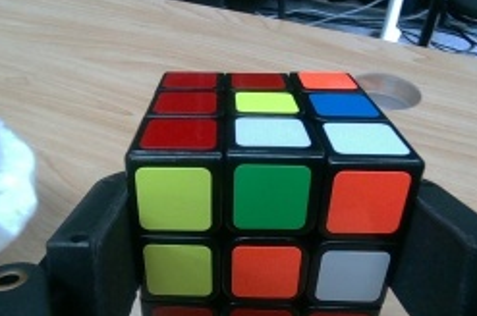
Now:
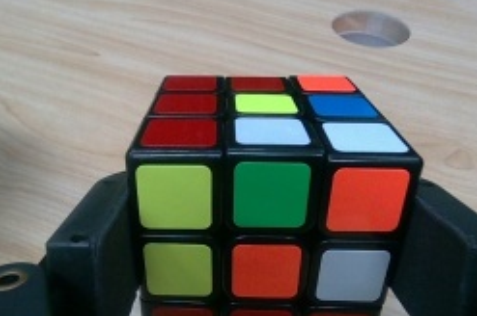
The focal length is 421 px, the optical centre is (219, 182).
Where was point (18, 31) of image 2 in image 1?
[58, 90]
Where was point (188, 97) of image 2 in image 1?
on the gripper
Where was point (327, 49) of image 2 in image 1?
hidden
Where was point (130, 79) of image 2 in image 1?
hidden
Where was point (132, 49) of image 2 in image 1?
hidden
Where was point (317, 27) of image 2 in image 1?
hidden
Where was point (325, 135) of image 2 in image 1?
on the gripper
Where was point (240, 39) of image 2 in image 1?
hidden
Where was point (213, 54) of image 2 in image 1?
hidden
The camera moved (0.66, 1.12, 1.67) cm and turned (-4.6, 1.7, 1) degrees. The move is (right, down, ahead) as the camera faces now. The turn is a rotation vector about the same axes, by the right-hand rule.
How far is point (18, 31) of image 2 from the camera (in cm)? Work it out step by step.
Same point in image 1: (58, 90)
Lens distortion: small
Without the rotation = (58, 90) rotated by (4.6, -1.7, -1) degrees = (38, 56)
Shift in y = 56 - 31 = 25 px
Pixels from centre = 56 - 182 = -126 px
Depth = (focal length · move down - pixels from centre · move ahead) / shift = (421 · 1.12 - (-126) · 1.67) / 25 = (471.52 - (-210.42)) / 25 = 681.94 / 25 = 27.3 cm
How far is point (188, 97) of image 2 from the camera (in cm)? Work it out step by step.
Same point in image 1: it moves with the camera, so can't triangulate
Depth by eye ≈ 9.9 cm
